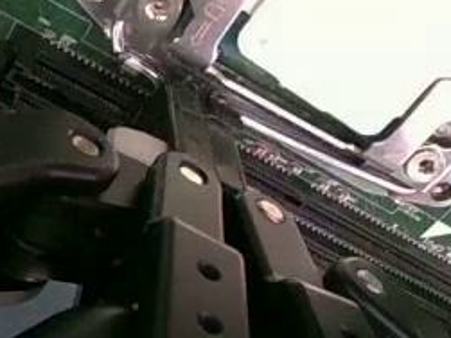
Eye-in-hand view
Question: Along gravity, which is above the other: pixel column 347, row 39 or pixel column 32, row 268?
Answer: pixel column 32, row 268

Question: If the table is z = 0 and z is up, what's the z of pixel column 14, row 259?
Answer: around 5 centimetres

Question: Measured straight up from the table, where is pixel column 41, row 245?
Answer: around 5 centimetres

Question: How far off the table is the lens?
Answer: around 13 centimetres

